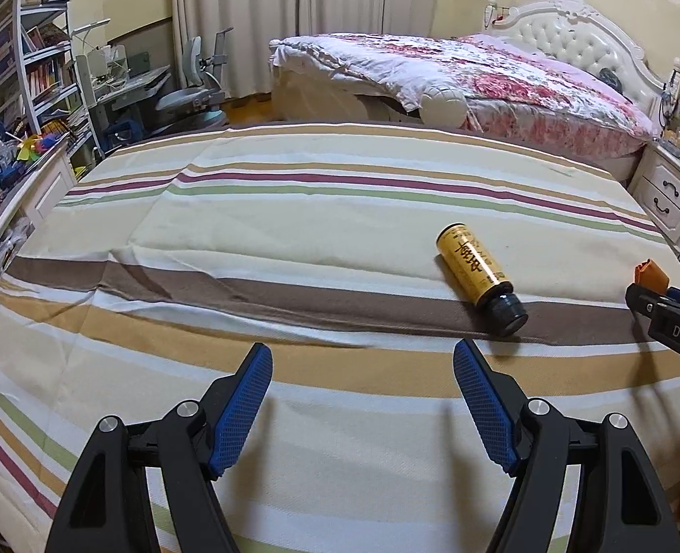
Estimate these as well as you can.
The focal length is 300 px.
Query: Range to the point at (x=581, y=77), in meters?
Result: 1.071 meters.
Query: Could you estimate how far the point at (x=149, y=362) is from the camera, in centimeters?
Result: 13.7 centimeters.
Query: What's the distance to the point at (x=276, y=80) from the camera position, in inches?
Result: 66.9 inches.
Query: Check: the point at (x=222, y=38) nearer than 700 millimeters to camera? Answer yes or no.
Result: No.
